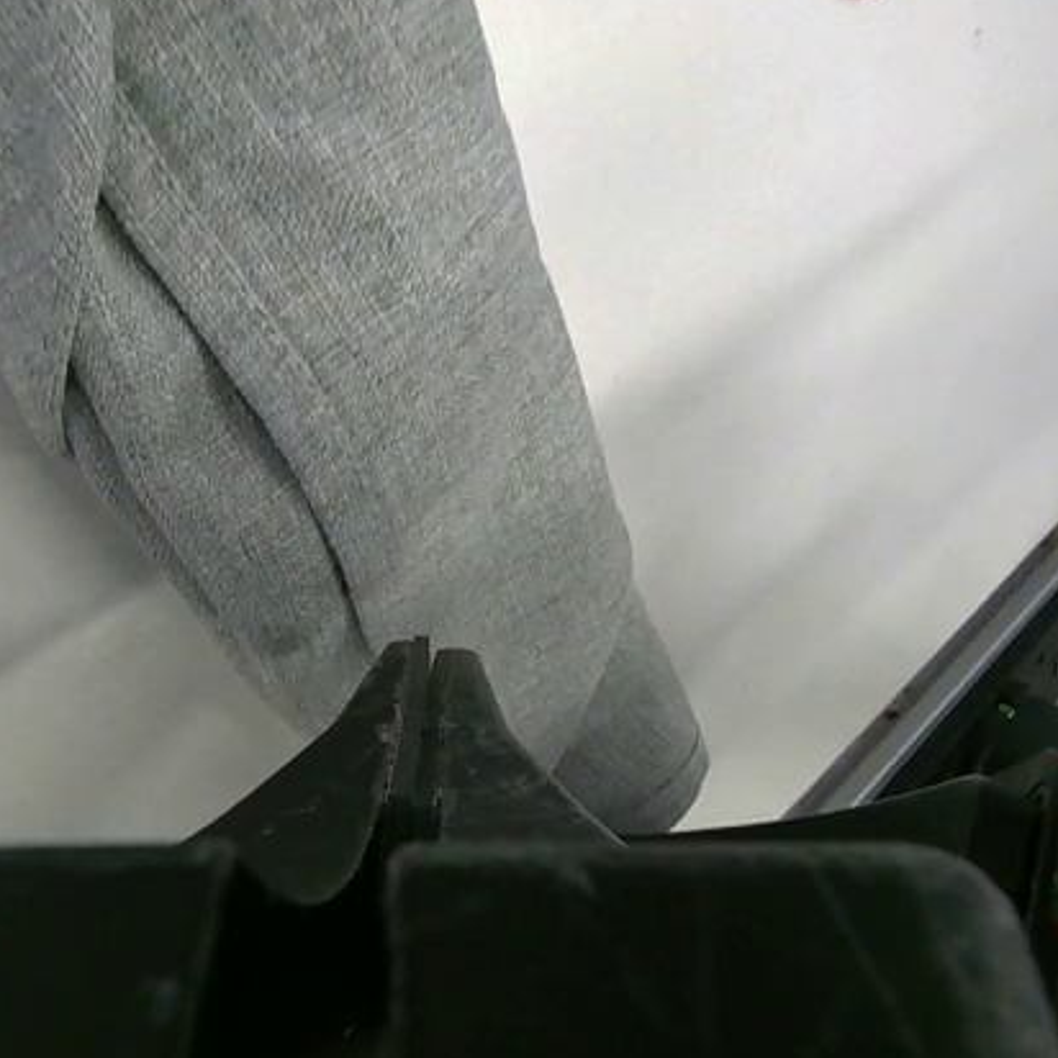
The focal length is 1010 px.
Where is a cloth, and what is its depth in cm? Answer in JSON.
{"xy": [193, 160], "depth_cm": 12.7}
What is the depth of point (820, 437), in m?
0.302
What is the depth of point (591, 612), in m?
0.216
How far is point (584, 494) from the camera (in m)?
0.202
